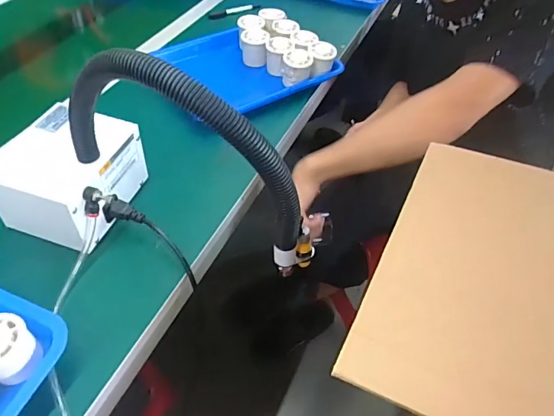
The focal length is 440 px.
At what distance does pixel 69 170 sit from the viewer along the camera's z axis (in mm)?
547

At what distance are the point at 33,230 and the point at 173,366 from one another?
68.8 centimetres

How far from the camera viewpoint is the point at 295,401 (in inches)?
45.01

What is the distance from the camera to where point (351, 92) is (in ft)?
4.816

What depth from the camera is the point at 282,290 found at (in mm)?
1222

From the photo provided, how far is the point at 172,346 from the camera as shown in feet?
3.785

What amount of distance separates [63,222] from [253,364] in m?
0.780

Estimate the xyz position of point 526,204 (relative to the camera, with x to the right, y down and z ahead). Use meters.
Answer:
(0.293, -0.004, 0.517)

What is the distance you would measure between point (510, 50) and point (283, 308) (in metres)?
0.831

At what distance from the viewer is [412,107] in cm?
63.8

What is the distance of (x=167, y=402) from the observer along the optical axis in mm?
1086

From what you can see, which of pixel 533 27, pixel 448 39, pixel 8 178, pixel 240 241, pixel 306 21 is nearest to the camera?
pixel 8 178

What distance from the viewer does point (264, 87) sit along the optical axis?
862 mm

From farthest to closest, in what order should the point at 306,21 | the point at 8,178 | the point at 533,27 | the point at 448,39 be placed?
the point at 306,21 → the point at 448,39 → the point at 533,27 → the point at 8,178

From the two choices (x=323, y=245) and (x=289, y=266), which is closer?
(x=289, y=266)

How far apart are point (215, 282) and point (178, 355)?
21.0 centimetres

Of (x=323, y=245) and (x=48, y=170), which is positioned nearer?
(x=48, y=170)

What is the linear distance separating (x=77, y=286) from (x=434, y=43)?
0.796 m

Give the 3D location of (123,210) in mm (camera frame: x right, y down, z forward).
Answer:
(-206, 4, 592)

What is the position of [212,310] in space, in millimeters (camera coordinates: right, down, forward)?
(-176, 280, 1209)

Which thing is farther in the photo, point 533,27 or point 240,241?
point 240,241

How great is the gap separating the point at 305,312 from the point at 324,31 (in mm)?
732

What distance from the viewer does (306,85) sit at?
850 millimetres
